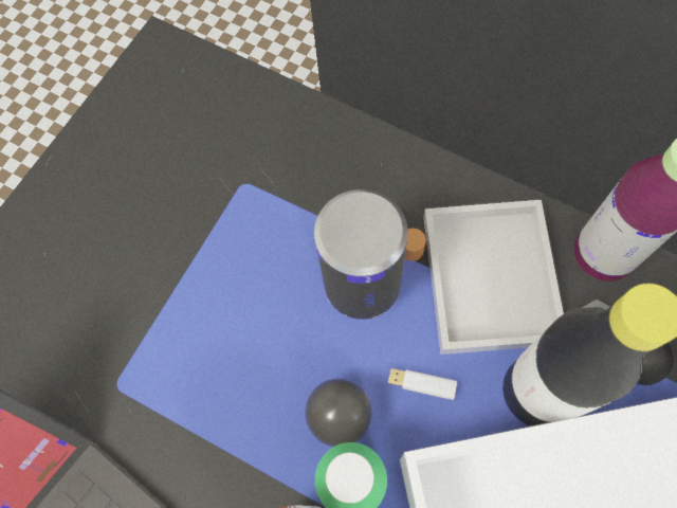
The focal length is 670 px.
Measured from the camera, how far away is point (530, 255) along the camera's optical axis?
58.2 centimetres

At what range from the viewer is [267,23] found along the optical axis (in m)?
1.703

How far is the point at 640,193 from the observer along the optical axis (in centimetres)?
45.8

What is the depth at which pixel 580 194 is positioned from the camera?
3.722 ft

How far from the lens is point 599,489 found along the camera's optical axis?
1.681 ft

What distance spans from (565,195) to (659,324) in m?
0.878

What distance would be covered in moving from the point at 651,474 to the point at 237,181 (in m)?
0.424

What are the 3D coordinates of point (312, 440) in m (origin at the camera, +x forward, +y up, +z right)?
(0.537, -0.150, -0.021)

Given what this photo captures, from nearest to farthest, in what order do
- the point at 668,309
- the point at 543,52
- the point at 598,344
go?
the point at 668,309
the point at 598,344
the point at 543,52

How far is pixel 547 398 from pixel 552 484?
112 mm

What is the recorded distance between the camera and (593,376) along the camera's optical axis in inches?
15.16

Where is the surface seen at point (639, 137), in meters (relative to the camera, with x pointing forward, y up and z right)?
(0.938, 0.164, 0.422)

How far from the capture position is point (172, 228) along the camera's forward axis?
60.9 centimetres

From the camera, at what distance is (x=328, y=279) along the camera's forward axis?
0.505 metres

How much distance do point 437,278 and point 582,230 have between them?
5.25 inches

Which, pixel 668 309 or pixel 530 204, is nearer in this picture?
pixel 668 309

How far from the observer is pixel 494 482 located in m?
0.518

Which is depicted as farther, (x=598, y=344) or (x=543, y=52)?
(x=543, y=52)

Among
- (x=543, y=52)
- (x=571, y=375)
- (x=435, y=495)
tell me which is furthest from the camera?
(x=543, y=52)

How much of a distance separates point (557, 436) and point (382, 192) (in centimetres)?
25.5

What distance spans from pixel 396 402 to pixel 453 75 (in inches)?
25.28

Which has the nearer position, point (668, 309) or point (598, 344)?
point (668, 309)

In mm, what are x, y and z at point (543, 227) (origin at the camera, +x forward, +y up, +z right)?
(574, 23, 176)
